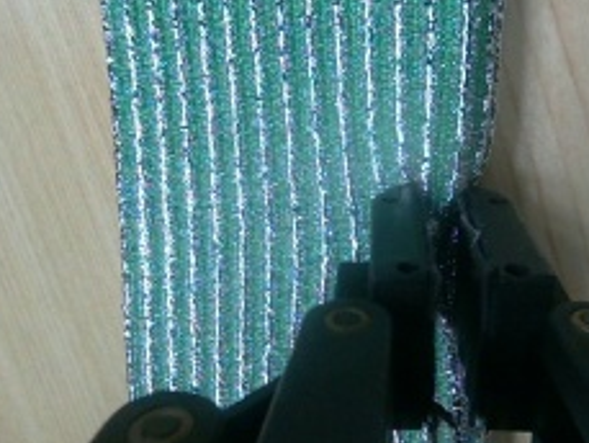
Checking: how far is the green ribbed cloth at column 289, row 119 from my camera right now (centimeters)?
11.0
Work out how far the green ribbed cloth at column 289, row 119 is from the spot at column 541, row 261. Use centimeters.
5.7
Depth reading at the spot at column 276, row 230 (centimeters)?
12.0
Give the depth of the spot at column 142, row 230 relative to the camera. Use centimeters.
13.8
